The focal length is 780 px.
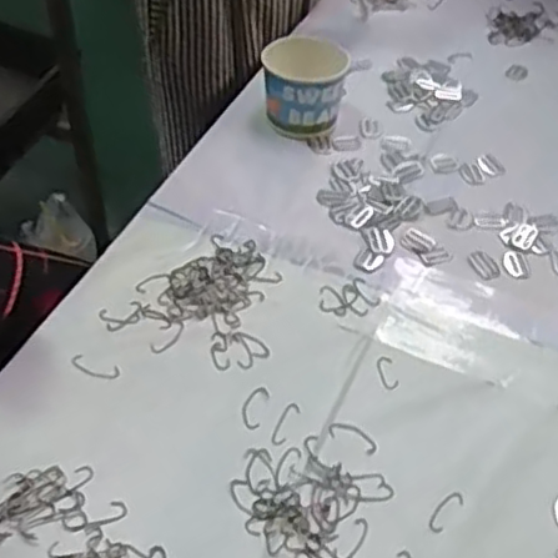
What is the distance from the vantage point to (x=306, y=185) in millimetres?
830

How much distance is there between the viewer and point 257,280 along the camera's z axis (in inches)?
28.49

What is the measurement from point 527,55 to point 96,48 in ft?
3.510

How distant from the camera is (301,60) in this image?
34.26 inches

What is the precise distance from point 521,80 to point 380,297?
47.0 cm

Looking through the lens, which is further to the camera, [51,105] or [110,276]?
[51,105]

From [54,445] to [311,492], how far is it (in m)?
0.197

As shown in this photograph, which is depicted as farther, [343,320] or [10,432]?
[343,320]

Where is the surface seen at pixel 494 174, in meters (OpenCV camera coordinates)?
(0.236, -0.114, 0.846)

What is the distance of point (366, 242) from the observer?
29.94 inches

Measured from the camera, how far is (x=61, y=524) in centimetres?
54.5

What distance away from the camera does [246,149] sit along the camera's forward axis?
34.83 inches

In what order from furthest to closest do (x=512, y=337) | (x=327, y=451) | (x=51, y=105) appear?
(x=51, y=105) → (x=512, y=337) → (x=327, y=451)

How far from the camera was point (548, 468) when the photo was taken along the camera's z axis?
59.0 centimetres

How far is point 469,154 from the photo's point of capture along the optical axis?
873 mm

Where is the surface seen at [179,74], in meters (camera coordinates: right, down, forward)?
(-0.142, -0.291, 1.130)

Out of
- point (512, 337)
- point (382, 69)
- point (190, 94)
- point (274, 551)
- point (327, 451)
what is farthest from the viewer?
point (190, 94)

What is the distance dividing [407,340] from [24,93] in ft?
3.790

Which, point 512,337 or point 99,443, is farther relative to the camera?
point 512,337

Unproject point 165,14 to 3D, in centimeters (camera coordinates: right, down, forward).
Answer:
(-15.2, -35.4, 106.9)

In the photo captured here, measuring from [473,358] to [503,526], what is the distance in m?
0.154

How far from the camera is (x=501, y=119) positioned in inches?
36.61

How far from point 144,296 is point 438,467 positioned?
0.972 ft
